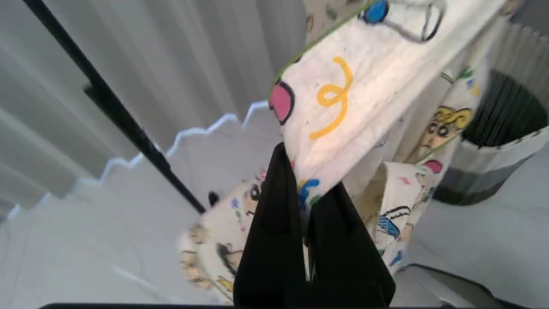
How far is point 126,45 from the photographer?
3.500 ft

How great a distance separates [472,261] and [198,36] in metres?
1.276

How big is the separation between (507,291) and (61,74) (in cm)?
170.9

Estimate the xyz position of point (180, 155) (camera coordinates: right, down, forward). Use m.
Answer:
(-0.466, -0.001, 1.401)

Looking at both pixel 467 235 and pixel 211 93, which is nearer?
pixel 467 235

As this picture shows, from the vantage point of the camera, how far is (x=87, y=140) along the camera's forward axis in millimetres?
1299

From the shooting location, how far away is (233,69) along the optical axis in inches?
50.79

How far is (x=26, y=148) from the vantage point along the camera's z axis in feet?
3.881

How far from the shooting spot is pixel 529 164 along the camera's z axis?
3.378 ft

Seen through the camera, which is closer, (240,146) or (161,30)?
(161,30)

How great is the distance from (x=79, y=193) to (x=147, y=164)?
0.367 m

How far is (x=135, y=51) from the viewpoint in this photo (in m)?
1.099

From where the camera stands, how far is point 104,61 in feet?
3.527

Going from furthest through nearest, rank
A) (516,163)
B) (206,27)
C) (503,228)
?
(206,27) > (503,228) > (516,163)

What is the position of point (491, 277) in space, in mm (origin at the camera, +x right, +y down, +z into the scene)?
(676, 377, 854)

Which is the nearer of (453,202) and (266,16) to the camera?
(453,202)

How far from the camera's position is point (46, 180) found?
1308mm

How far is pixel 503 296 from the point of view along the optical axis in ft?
2.699

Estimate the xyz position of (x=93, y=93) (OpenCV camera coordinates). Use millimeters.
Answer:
(-348, -122, 532)

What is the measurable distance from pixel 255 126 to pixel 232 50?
0.383 m

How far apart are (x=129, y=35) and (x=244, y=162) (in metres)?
0.688

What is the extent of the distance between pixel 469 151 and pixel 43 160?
5.363 feet

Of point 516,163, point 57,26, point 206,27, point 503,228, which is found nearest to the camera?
point 57,26
